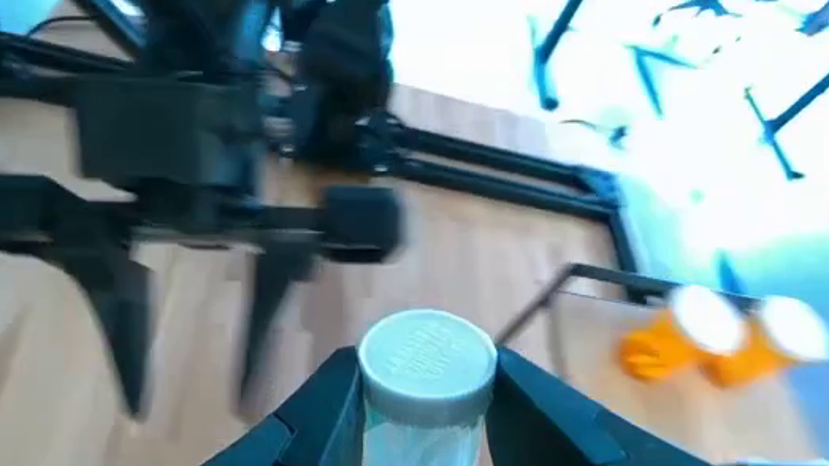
- What depth does the camera see the white cap at pixel [425, 352] at? In cm, please. Tell me briefly.
- The depth is 9.5 centimeters.
- Looking at the white cap at pixel [425, 352], how wide is it? In cm, please. Tell me briefly.
- Something like 2.4 centimeters.
